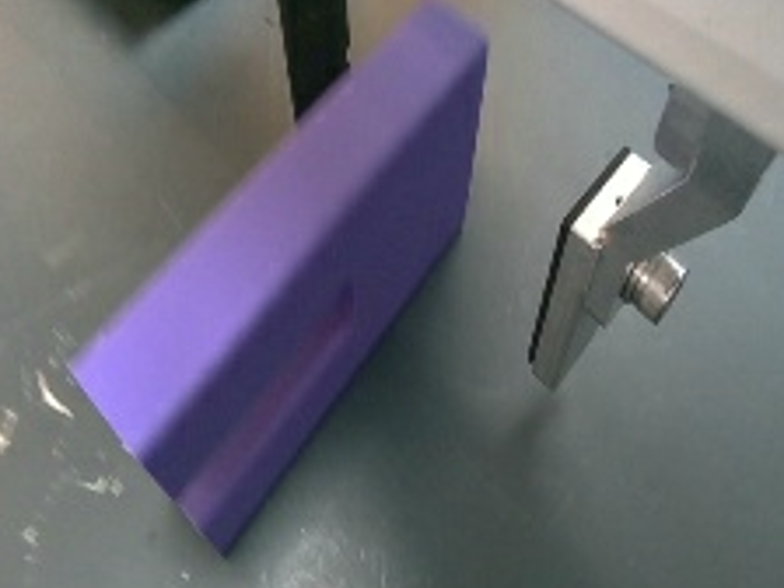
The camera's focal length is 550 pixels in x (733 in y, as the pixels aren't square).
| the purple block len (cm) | 10 |
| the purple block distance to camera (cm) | 10 |
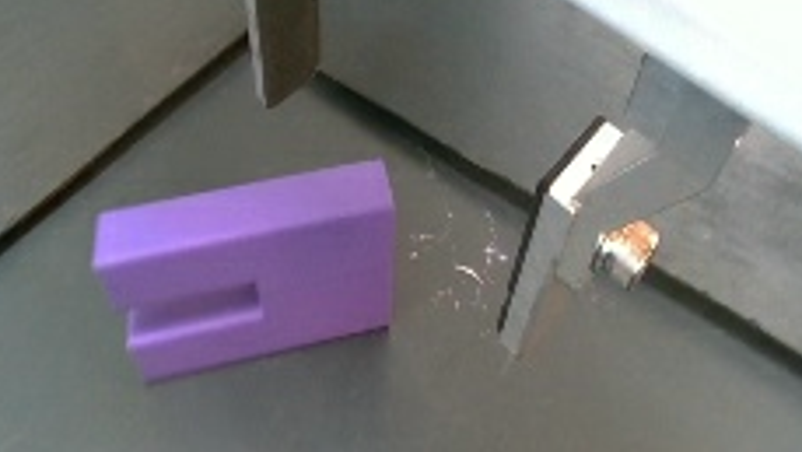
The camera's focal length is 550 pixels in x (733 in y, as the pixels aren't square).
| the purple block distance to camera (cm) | 19 |
